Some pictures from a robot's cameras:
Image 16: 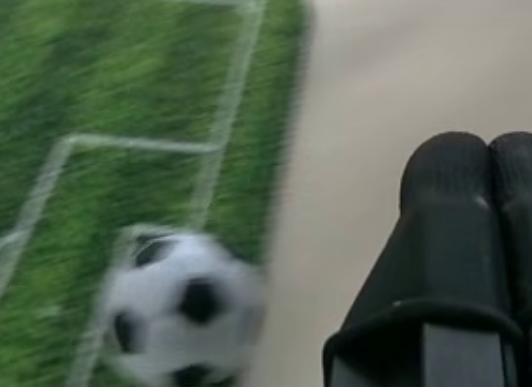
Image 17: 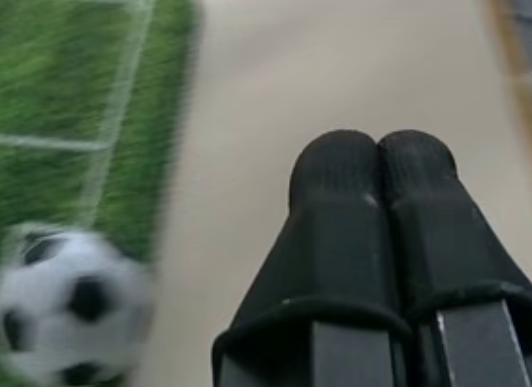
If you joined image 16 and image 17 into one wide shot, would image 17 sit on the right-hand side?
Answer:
yes
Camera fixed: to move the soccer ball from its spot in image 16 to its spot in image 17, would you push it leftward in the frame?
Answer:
yes
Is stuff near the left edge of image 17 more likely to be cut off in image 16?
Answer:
no
